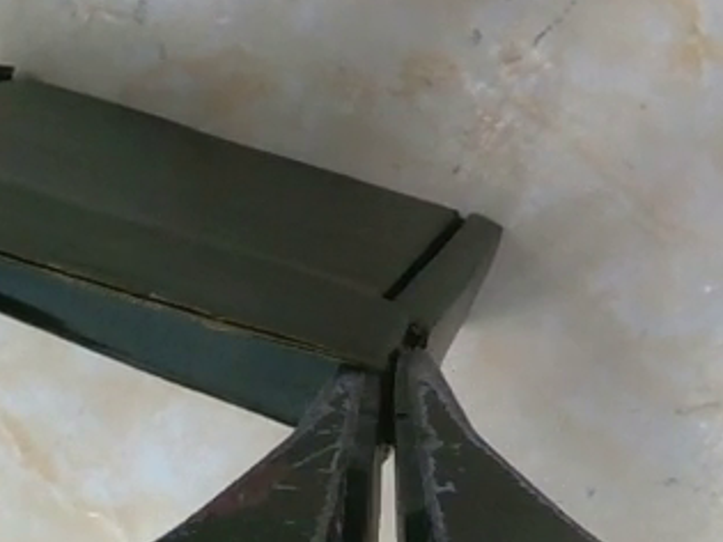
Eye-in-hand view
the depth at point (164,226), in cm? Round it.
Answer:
Estimated at 18 cm.
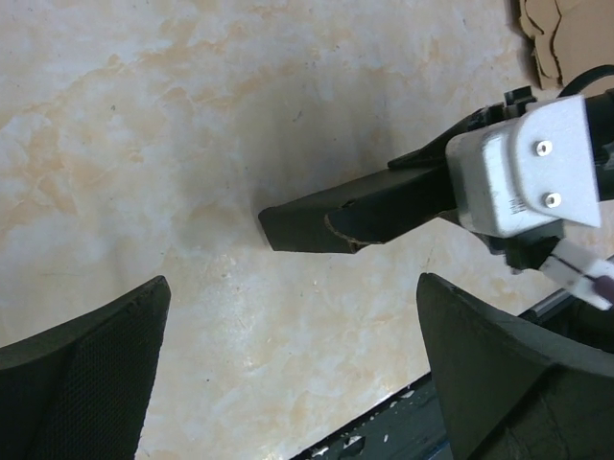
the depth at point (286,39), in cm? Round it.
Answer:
Estimated at 28 cm.
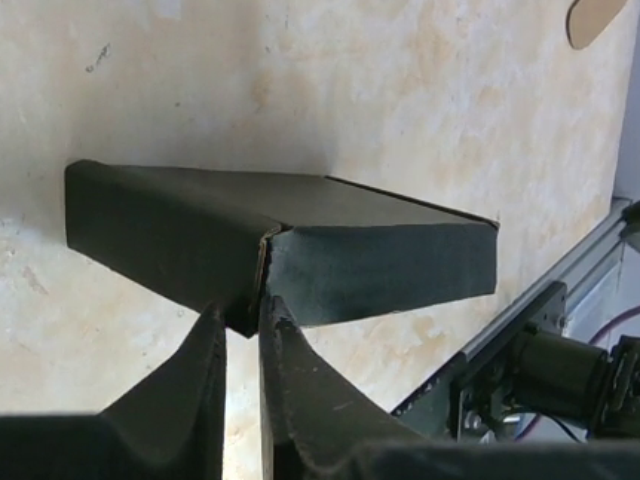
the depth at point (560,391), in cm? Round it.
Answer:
Estimated at 49 cm.
